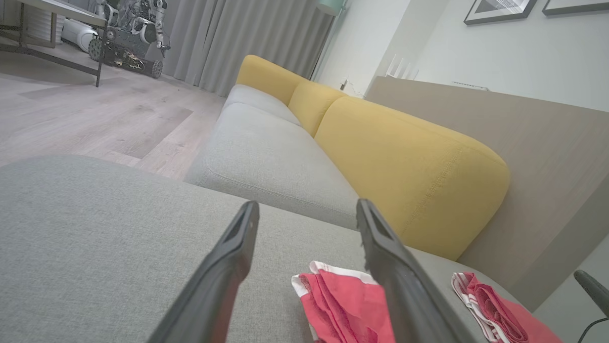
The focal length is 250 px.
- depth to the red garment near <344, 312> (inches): 8.9
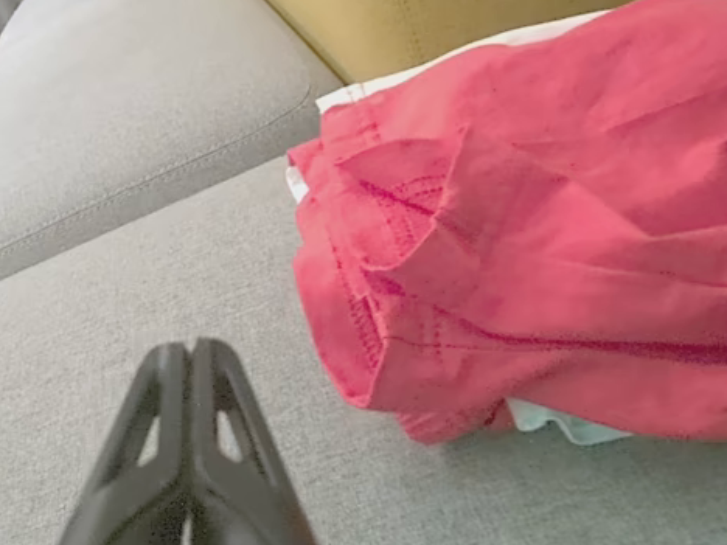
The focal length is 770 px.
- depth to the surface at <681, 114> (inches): 9.1
